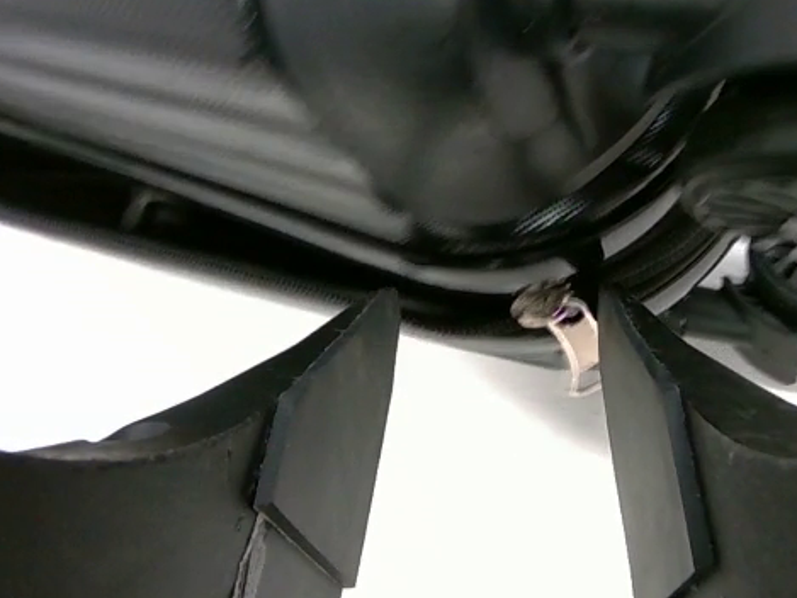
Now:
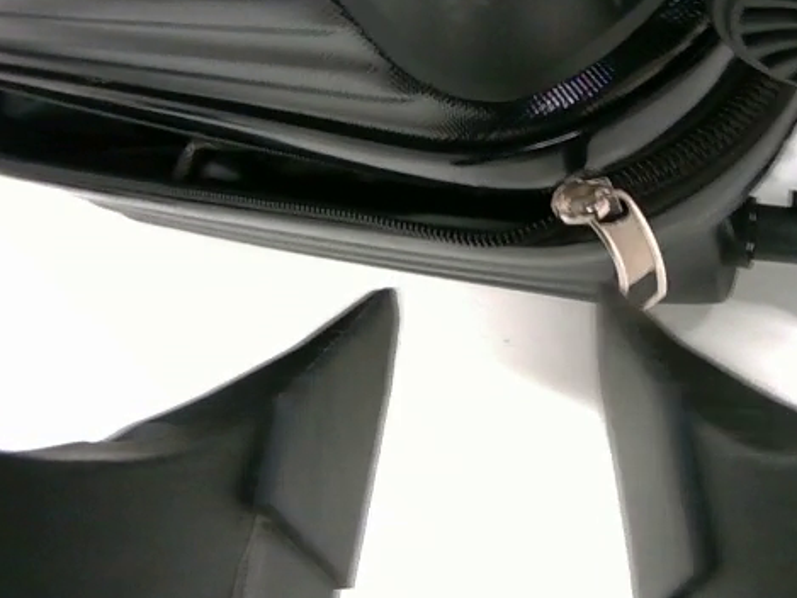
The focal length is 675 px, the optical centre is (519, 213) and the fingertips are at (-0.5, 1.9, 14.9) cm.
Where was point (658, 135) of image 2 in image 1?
[617, 251]
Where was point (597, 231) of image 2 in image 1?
[552, 331]
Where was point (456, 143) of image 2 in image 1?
[431, 251]
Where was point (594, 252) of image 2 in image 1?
[549, 344]
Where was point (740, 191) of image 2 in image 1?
[680, 295]
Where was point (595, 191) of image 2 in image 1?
[555, 300]
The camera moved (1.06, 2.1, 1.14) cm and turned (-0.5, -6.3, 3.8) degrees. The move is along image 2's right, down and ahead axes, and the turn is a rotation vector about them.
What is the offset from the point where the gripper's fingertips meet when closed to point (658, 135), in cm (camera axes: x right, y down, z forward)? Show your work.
Match in image 1: (617, 251)
Lens distortion: small
Corrected for the turn = (617, 251) rotated by (0.5, 6.3, -3.8) degrees = (696, 237)
Disparity in y = 237 − 135 = 102 px
Pixels from centre = 237 − 213 = 24 px
Depth = (focal length × move down − pixels from centre × move ahead) ÷ disparity = (675 × 2.1 − 24 × 1.14) ÷ 102 = (1417.5 − 27.36) ÷ 102 = 1390.14 ÷ 102 = 13.6 cm
Right of the camera = (x − centre x) × depth ÷ focal length = (658 − 519) × 13.6 ÷ 675 = 2.8 cm
Down from the camera = (y − centre y) × depth ÷ focal length = (135 − 213) × 13.6 ÷ 675 = -1.6 cm
From the fingertips = (right, down, depth) − fingertips = (2.8, -1.6, 13.6) − (-0.5, 1.9, 14.9) = (3.3, -3.5, -1.3) cm
Between the fingers? no
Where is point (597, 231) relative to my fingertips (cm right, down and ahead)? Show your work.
Match in image 1: (552, 331)
Lens distortion: small
Corrected for the turn = (552, 331) rotated by (0.5, 6.3, -3.8) degrees = (635, 321)
Disparity in y = 321 − 231 = 90 px
Pixels from centre = 321 − 213 = 108 px
Depth = (focal length × move down − pixels from centre × move ahead) ÷ disparity = (675 × 2.1 − 108 × 1.14) ÷ 90 = (1417.5 − 123.12) ÷ 90 = 1294.38 ÷ 90 = 14.4 cm
Right of the camera = (x − centre x) × depth ÷ focal length = (597 − 519) × 14.4 ÷ 675 = 1.7 cm
Down from the camera = (y − centre y) × depth ÷ focal length = (231 − 213) × 14.4 ÷ 675 = 0.4 cm
From the fingertips = (right, down, depth) − fingertips = (1.7, 0.4, 14.4) − (-0.5, 1.9, 14.9) = (2.2, -1.5, -0.5) cm
Between the fingers? maybe
